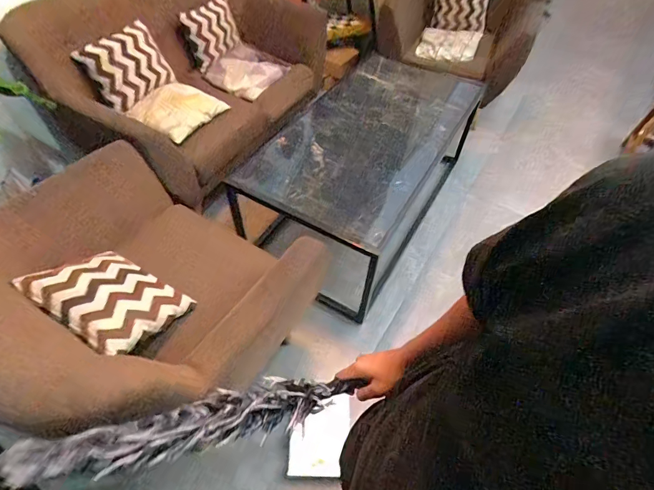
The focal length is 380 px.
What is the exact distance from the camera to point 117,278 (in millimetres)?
1008

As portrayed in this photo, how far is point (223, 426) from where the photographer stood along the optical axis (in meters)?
0.579

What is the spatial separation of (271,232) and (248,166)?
289 millimetres

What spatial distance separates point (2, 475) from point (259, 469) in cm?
84.2

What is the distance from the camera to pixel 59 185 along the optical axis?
4.184 feet

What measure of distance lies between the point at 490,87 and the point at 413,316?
41.78 inches

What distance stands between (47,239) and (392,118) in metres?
1.394

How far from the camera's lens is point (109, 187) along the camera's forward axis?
1.355 metres

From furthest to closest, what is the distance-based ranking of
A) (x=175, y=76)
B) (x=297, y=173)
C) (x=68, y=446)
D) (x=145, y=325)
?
(x=175, y=76)
(x=297, y=173)
(x=145, y=325)
(x=68, y=446)

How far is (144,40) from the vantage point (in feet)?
5.632

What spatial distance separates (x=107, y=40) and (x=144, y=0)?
1.186ft

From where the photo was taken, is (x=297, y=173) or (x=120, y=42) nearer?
(x=297, y=173)

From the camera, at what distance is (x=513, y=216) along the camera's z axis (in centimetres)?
208.2

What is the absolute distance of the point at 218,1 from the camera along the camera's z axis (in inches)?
78.98

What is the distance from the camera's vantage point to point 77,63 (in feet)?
5.137

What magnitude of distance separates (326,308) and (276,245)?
13.69 inches

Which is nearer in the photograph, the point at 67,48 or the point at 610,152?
the point at 67,48

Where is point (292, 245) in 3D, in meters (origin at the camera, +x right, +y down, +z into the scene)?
(-0.147, 0.001, 1.619)

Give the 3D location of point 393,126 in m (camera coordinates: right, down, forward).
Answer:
(0.296, -0.529, 1.671)

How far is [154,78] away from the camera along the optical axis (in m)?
1.733

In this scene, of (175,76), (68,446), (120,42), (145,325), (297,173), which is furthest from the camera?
(175,76)

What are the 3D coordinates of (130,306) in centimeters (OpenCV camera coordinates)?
(-50.5, 15.8, 96.2)

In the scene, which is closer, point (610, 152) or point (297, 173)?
point (297, 173)
